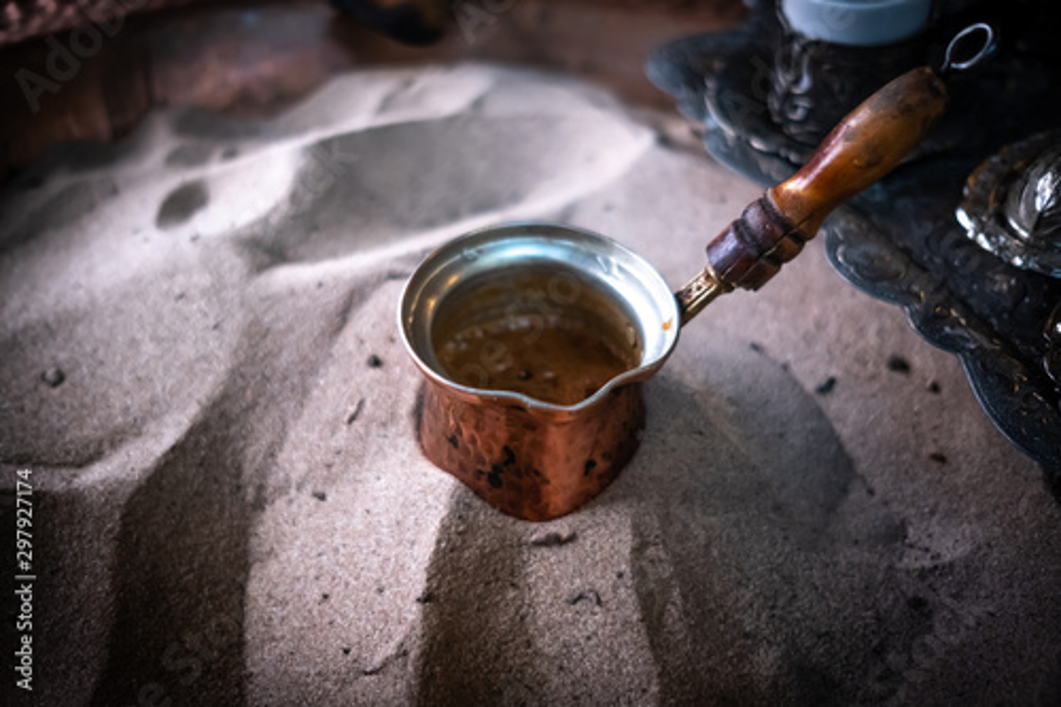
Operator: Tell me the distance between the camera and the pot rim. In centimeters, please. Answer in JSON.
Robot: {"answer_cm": 30.2}
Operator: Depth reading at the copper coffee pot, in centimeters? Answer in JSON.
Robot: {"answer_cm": 30.7}
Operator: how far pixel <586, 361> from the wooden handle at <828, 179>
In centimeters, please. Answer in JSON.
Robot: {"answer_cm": 9.5}
